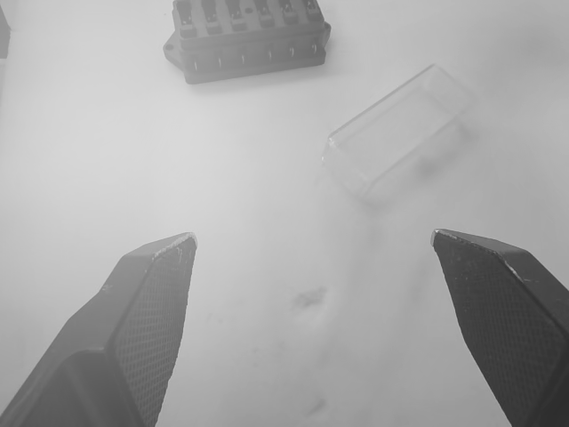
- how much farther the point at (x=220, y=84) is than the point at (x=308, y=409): 0.070 m
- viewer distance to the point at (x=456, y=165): 0.192 m
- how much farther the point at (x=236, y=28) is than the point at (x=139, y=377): 0.135 m
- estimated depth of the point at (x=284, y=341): 0.155 m
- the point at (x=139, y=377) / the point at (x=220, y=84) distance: 0.188 m
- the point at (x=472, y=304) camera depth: 0.084 m
